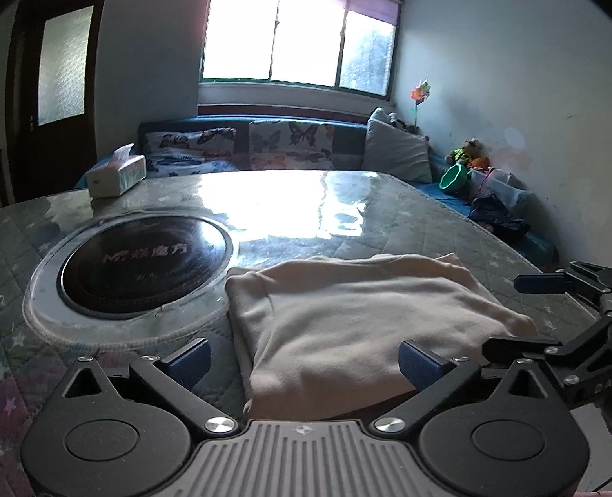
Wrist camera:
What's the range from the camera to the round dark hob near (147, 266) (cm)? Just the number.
29.0

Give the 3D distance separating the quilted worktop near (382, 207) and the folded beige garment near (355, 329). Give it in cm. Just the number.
35.8

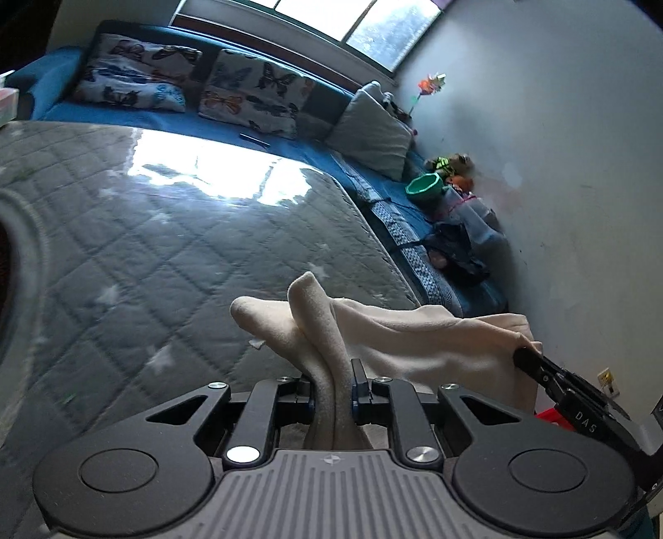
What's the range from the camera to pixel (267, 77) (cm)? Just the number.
136.0

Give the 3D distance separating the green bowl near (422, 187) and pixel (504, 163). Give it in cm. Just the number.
60.8

